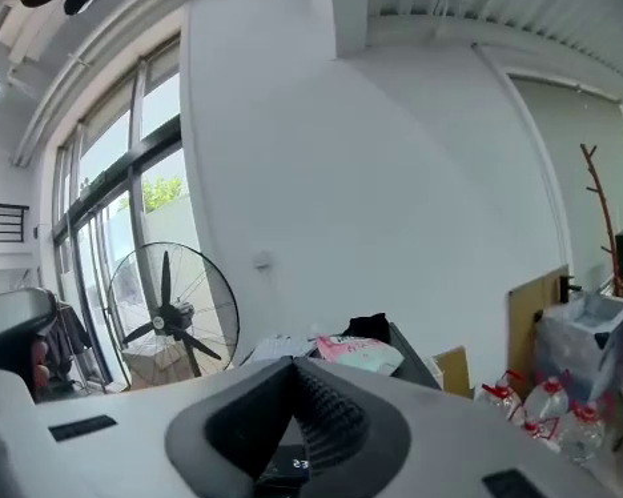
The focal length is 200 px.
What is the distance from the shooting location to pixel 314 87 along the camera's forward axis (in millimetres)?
1277

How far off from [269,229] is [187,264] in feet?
1.94

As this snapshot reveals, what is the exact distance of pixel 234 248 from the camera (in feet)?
4.41

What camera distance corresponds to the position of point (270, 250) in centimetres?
131.4

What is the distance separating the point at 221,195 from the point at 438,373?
70.42 inches

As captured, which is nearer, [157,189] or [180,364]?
[180,364]

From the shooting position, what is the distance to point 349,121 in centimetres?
125.1

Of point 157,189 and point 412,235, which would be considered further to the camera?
point 157,189

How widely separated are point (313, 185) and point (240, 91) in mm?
1046

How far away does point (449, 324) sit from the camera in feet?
3.83

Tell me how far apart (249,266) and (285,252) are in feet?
0.91

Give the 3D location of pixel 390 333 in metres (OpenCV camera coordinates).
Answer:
(0.336, 0.347, 0.776)

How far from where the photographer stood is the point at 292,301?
1.30m

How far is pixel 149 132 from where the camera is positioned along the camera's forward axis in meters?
1.98

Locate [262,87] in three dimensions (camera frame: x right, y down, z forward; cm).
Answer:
(-35.0, -127.3, 132.5)

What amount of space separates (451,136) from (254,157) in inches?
54.33

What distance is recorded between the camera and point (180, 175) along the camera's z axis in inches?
74.03

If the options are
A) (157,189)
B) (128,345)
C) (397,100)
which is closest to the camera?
(128,345)

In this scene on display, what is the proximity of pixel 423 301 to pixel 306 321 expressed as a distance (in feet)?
2.55

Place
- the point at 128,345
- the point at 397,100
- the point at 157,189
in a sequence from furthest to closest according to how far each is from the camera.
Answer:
the point at 157,189 > the point at 397,100 > the point at 128,345

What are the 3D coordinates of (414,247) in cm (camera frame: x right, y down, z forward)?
(64.8, -1.8, 120.7)

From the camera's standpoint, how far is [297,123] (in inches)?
50.90

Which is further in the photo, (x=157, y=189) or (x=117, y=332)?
(x=157, y=189)
